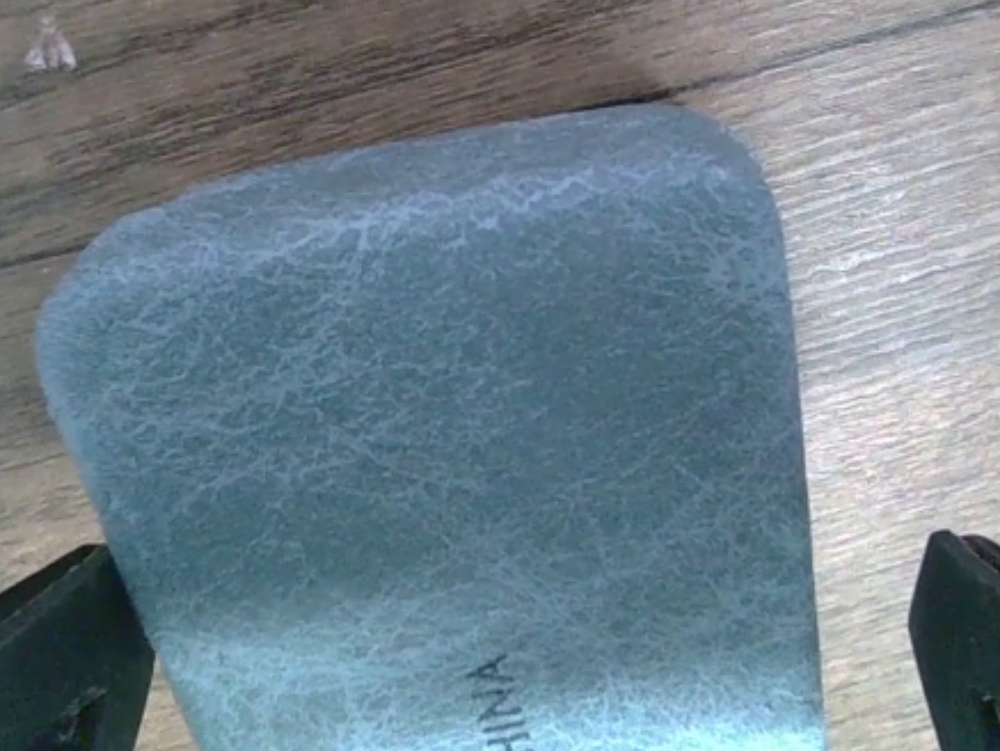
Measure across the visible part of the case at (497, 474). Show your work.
Real size ≈ 6.5 cm
Edge pixels: (98, 509), (802, 449)
Size in pixels = √((802 - 98)² + (509 - 449)²) = 707 px
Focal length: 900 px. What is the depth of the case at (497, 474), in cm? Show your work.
Depth = focal length · real size / size in pixels = 900 · 6.5 / 707 = 8.3 cm
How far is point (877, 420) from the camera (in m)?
0.122
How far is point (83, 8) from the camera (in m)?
0.096
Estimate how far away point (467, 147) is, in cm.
8.5
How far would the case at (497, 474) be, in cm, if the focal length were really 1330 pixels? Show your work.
Depth = focal length · real size / size in pixels = 1330 · 6.5 / 707 = 12.2 cm
